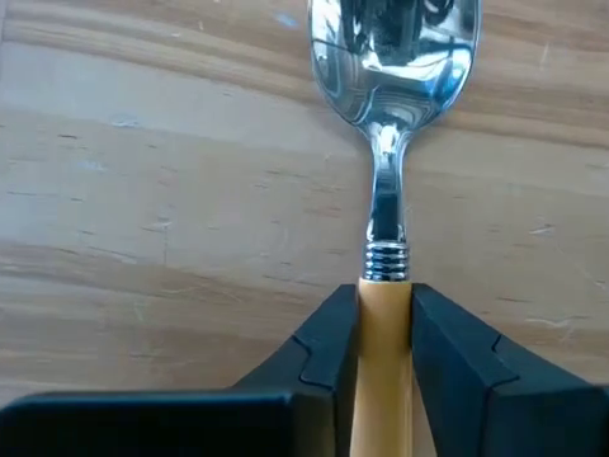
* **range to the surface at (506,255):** 10.5 cm
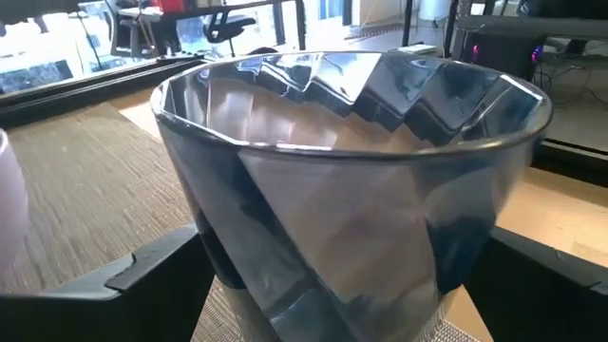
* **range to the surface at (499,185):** 6.4 cm
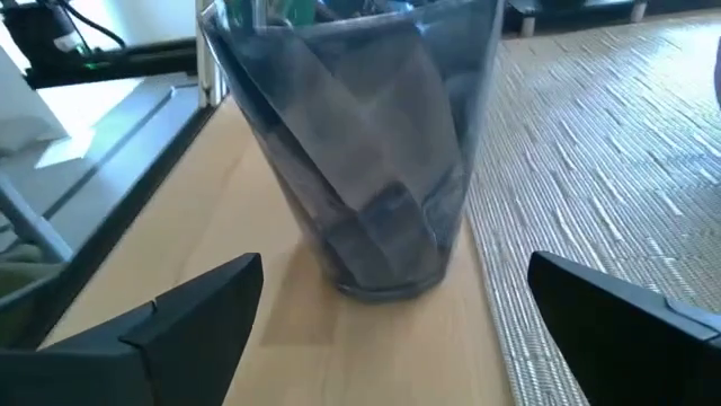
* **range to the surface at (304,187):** 12.1 cm
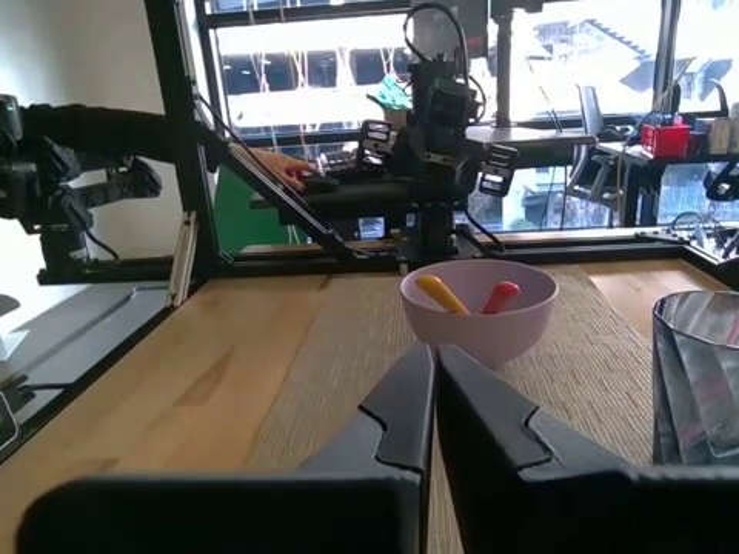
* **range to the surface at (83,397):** 47.5 cm
